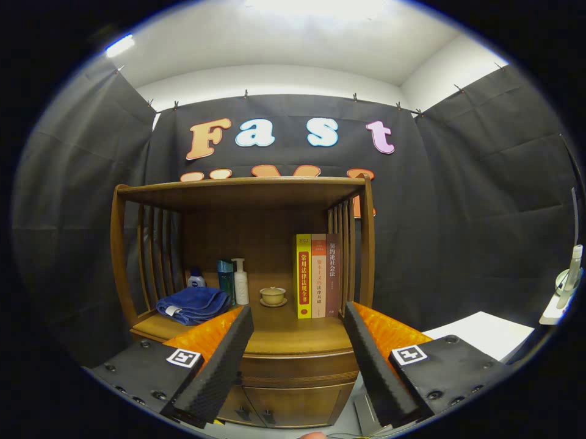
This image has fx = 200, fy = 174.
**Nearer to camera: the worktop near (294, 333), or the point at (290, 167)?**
The worktop near (294, 333)

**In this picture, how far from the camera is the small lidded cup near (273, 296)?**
58.9 centimetres

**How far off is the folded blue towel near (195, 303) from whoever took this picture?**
44.7 centimetres

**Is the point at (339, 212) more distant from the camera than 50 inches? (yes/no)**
No

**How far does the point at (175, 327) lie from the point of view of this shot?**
37.3 centimetres

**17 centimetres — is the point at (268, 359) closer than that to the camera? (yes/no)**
No

